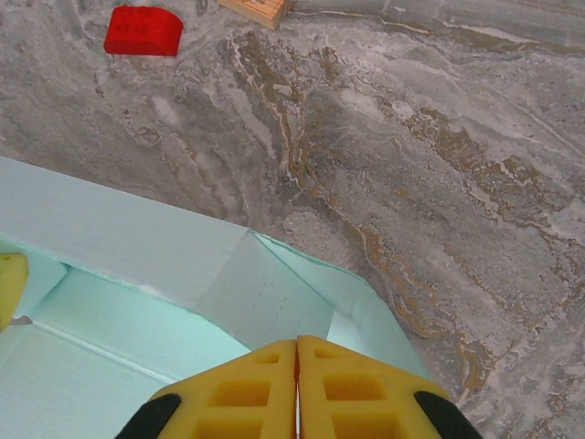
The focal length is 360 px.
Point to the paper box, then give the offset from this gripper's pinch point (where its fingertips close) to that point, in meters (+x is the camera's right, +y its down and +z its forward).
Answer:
(265, 292), offset (-0.011, -0.010, 0.032)

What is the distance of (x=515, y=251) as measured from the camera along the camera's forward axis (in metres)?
0.237

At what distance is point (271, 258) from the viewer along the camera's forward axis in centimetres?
13.0

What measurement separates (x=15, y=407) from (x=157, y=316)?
93 mm

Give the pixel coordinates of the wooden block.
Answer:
[257,10]

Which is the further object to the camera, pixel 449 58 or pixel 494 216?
pixel 449 58

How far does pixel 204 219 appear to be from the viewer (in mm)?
126

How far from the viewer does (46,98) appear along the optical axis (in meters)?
0.306

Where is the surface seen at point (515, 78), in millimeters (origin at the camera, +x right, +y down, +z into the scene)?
(165, -105, 262)

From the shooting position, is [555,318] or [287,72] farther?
[287,72]

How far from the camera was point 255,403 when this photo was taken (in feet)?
0.240

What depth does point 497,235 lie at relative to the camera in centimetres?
24.0

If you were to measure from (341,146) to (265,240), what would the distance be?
159 millimetres

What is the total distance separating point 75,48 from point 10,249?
0.214m

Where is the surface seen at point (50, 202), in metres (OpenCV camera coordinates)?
(-0.090, -0.006, 0.131)

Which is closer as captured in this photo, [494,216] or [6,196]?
[6,196]

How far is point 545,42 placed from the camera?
0.265 metres

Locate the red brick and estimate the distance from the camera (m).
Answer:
(143, 31), 0.287 m

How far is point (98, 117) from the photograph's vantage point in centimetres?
29.6

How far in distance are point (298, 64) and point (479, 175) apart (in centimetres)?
16.1
